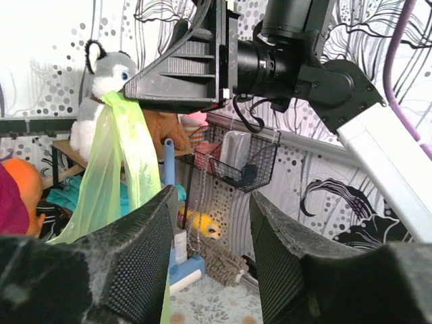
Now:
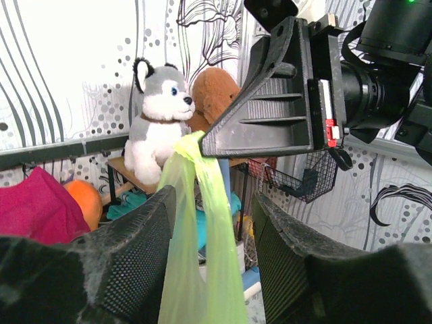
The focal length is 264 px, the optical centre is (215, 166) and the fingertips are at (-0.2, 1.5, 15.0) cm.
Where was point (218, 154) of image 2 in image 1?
[138, 98]
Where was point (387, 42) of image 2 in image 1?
[278, 24]
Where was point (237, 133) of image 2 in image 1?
[157, 83]
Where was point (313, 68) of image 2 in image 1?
[226, 36]
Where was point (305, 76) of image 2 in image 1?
[218, 42]
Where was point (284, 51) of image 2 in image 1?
[202, 18]
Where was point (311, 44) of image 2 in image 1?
[226, 16]
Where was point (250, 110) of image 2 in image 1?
[170, 65]
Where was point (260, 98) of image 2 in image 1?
[180, 57]
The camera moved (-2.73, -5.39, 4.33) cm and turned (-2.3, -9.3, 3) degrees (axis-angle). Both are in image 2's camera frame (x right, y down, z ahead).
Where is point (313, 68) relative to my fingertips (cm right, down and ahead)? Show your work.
In image 1: (226, 36)
Lens distortion: small
Corrected for the turn = (226, 36) rotated by (2.3, 9.3, -3) degrees = (263, 18)
Disparity in x = 263 − 313 = -50 px
Pixels from centre = 263 − 215 = 48 px
Depth = (focal length × move right − pixels from centre × move ahead) ÷ disparity = (264 × (-2.73) − 48 × 4.33) ÷ (-50) = (-720.72 − 207.84) ÷ (-50) = -928.56 ÷ (-50) = 18.6 cm
Right of the camera = (x − centre x) × depth ÷ focal length = (313 − 215) × 18.6 ÷ 264 = 6.9 cm
Down from the camera = (y − centre y) × depth ÷ focal length = (68 − 166) × 18.6 ÷ 264 = -6.9 cm
From the fingertips = (right, down, depth) − fingertips = (6.9, -6.9, 18.6) − (-0.2, 1.5, 15.0) = (7.1, -8.4, 3.6) cm
If I closed now, would that point be between the fingertips? no
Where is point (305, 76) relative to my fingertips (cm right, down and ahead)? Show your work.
In image 1: (218, 42)
Lens distortion: small
Corrected for the turn = (218, 42) rotated by (2.3, 9.3, -3) degrees = (255, 26)
Disparity in x = 255 − 305 = -50 px
Pixels from centre = 255 − 215 = 40 px
Depth = (focal length × move right − pixels from centre × move ahead) ÷ disparity = (264 × (-2.73) − 40 × 4.33) ÷ (-50) = (-720.72 − 173.2) ÷ (-50) = -893.92 ÷ (-50) = 17.9 cm
Right of the camera = (x − centre x) × depth ÷ focal length = (305 − 215) × 17.9 ÷ 264 = 6.1 cm
Down from the camera = (y − centre y) × depth ÷ focal length = (76 − 166) × 17.9 ÷ 264 = -6.1 cm
From the fingertips = (right, down, depth) − fingertips = (6.1, -6.1, 17.9) − (-0.2, 1.5, 15.0) = (6.3, -7.6, 2.9) cm
If I closed now, would that point be between the fingertips? no
